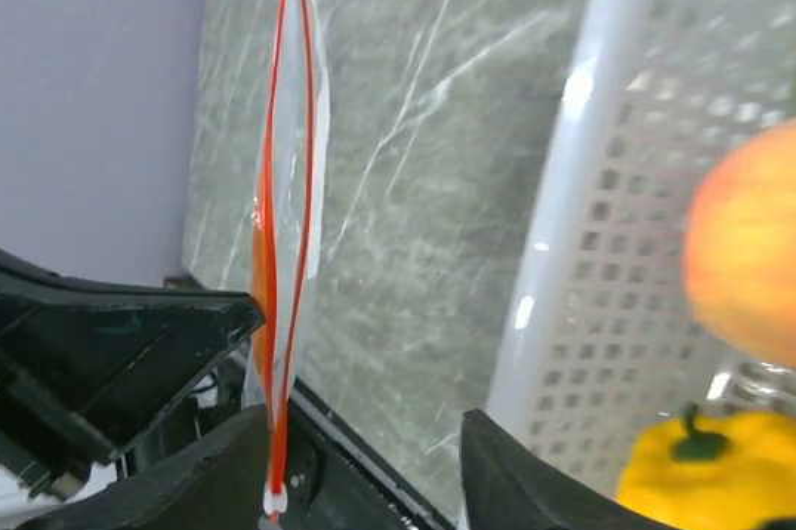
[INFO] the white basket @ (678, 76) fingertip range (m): 0.153
